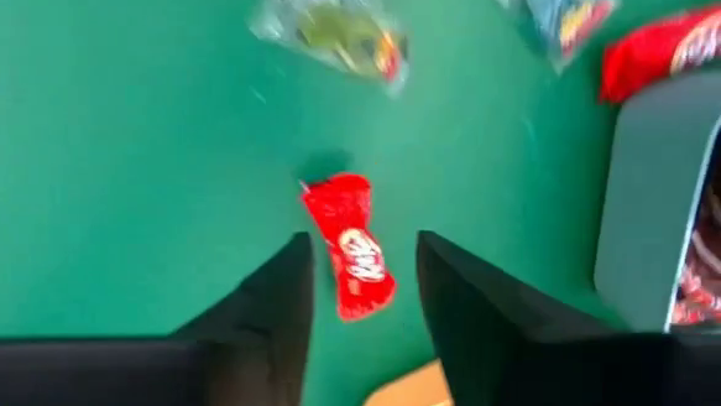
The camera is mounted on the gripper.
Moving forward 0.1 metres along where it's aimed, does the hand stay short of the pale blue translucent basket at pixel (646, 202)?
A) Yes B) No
B
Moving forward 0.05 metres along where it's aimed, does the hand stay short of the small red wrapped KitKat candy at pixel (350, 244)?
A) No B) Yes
B
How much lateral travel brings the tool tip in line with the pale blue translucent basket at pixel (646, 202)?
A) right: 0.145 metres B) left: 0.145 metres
A
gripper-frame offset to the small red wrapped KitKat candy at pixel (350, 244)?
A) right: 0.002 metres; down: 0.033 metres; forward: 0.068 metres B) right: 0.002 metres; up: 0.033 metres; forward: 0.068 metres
A
